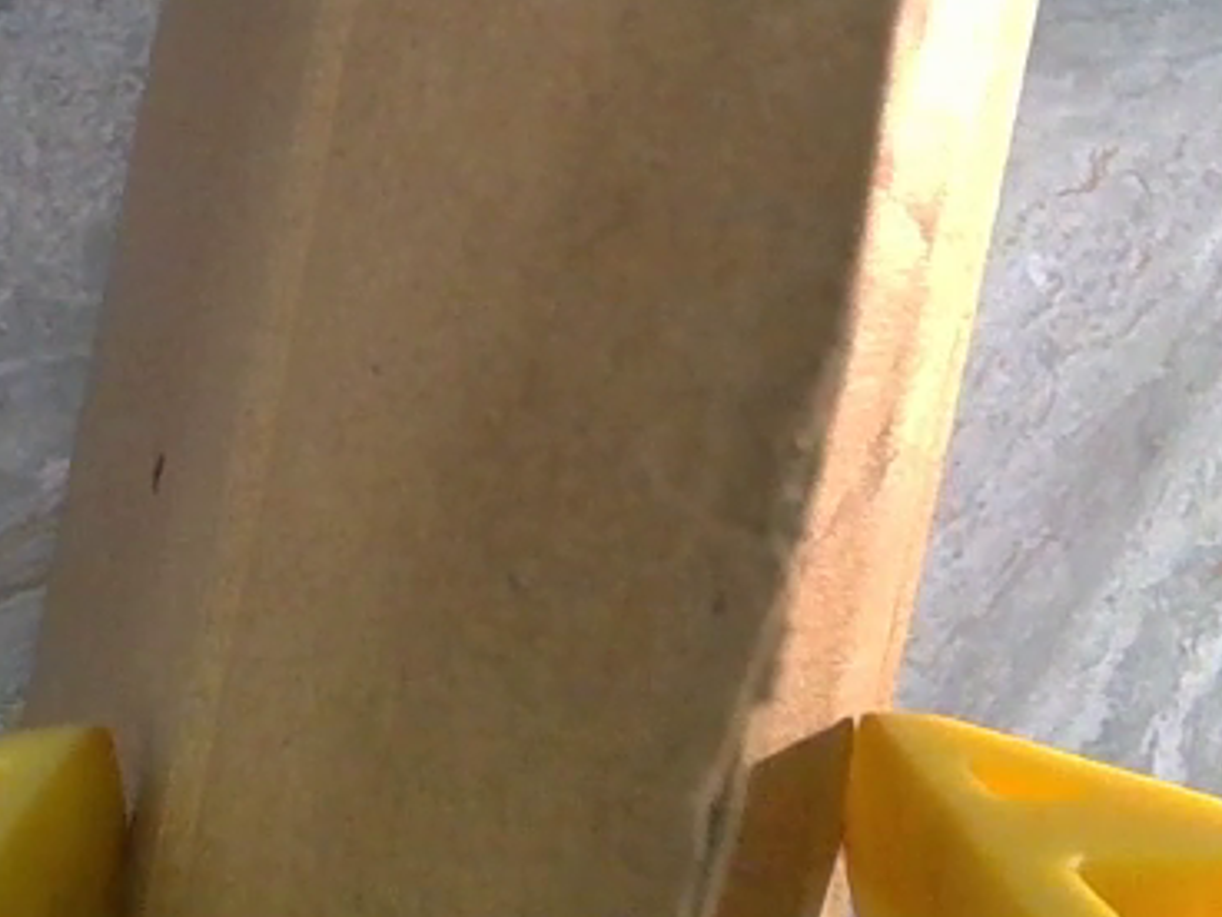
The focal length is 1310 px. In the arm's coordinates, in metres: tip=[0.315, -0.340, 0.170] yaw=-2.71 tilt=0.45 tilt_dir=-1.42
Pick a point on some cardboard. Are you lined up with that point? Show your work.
Cardboard: at (466, 353)
Where the gripper would land: (476, 794)
Offset right in the image ≈ -0.002 m
Offset up in the image ≈ 0.032 m
Image right, in the arm's axes = (cos(yaw), sin(yaw)) = (cos(-2.71), sin(-2.71)) = (-0.908, -0.418)
Image up, in the arm's axes = (-sin(yaw), cos(yaw)) = (0.418, -0.908)
Move = offset right * image right + offset up * image up = -0.002 * (-0.908, -0.418) + 0.032 * (0.418, -0.908) = (0.015, -0.028) m
New position = tip + move = (0.315, -0.340) + (0.015, -0.028) = (0.330, -0.368) m
Distance to move = sqrt(0.015^2 + (-0.028)^2) = 0.032 m
Lined up (within 0.02 m)? 0.032 >= 0.02, so no
